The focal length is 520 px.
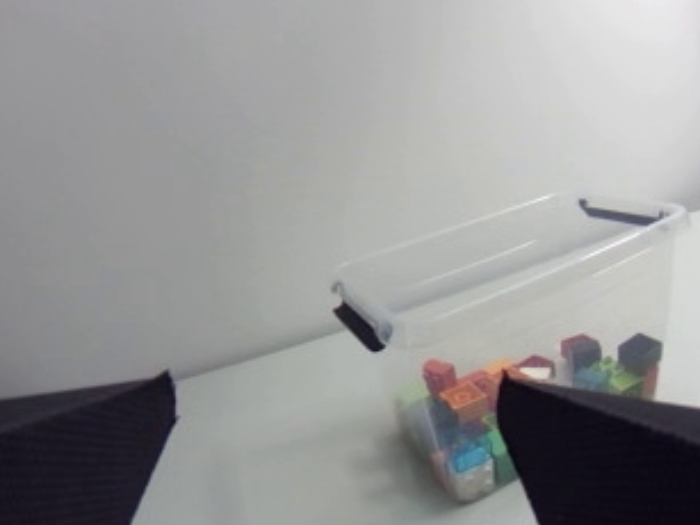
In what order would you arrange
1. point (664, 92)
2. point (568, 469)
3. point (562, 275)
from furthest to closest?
point (664, 92)
point (562, 275)
point (568, 469)

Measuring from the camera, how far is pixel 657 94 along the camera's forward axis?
85.5cm

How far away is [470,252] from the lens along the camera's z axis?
50.0cm

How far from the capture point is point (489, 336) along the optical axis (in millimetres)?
331

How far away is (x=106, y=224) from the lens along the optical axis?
69.5cm

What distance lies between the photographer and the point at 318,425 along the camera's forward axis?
1.788 ft

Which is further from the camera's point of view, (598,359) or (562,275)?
(598,359)

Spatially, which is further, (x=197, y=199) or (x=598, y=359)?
(x=197, y=199)

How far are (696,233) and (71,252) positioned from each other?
1026 mm

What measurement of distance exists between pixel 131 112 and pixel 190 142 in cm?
9.9

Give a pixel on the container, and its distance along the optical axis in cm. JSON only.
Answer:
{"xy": [511, 265], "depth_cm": 51.3}

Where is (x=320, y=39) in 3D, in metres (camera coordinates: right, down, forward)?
(-0.042, -0.326, 0.707)

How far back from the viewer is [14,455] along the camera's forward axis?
52mm

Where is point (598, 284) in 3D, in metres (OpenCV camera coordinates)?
(0.183, 0.016, 0.350)

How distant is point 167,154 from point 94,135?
0.11m

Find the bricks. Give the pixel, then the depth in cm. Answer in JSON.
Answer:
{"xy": [466, 400], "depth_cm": 34.3}

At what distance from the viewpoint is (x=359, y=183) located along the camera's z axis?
76.5 cm

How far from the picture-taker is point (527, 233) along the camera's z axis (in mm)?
516

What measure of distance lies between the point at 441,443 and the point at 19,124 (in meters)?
0.70
